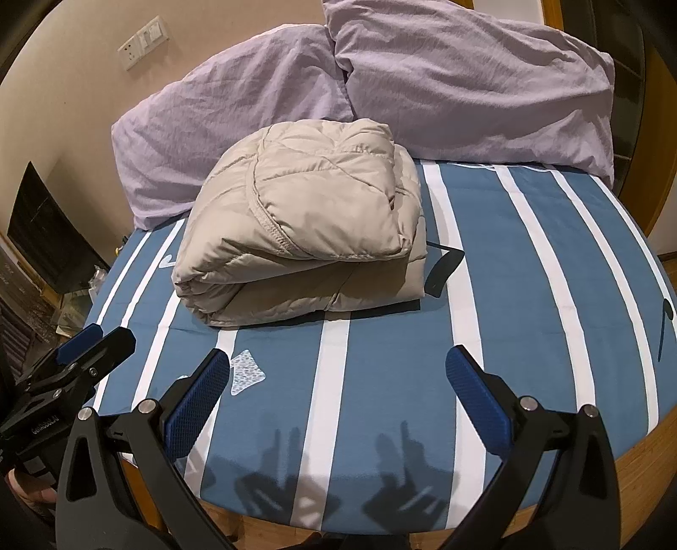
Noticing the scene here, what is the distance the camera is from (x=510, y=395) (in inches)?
2.60

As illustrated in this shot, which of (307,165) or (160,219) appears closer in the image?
(307,165)

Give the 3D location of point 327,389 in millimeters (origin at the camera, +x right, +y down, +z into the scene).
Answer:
(-9, 106, 227)

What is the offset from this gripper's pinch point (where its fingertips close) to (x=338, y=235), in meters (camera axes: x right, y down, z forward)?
(0.000, -0.067, 0.074)

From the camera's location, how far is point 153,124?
0.39 m

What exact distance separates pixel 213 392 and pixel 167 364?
27.0 cm

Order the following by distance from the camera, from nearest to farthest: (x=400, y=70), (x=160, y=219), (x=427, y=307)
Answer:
(x=427, y=307)
(x=400, y=70)
(x=160, y=219)

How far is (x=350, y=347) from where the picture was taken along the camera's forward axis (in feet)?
0.81

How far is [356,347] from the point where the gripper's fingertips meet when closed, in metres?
0.12

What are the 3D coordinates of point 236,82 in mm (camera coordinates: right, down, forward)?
(-186, -355, 358)

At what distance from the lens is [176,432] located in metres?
0.06

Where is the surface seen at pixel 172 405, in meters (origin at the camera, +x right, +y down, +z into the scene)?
(-0.055, 0.043, 0.066)

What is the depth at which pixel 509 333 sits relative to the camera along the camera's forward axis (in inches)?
8.33

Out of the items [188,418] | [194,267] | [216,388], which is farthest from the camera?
[194,267]

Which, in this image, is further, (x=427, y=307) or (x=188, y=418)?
(x=427, y=307)

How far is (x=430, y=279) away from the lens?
10.77 inches

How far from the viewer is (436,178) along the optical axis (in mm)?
386

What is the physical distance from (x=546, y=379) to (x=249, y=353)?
12.22 inches

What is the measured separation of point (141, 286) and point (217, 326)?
25.7 cm

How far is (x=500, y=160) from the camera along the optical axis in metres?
0.37

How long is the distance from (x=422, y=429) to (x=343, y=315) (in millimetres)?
141

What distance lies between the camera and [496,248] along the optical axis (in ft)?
0.90

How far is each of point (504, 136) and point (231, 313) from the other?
1.644 ft

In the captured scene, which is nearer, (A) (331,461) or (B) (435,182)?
(A) (331,461)

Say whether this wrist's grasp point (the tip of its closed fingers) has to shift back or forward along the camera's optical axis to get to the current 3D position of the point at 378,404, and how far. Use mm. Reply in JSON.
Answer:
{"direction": "forward", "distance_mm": 78}

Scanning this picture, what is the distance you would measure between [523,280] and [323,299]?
22.4 centimetres

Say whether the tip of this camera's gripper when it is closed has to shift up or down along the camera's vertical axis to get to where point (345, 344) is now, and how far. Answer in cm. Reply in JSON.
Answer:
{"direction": "down", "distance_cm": 3.2}
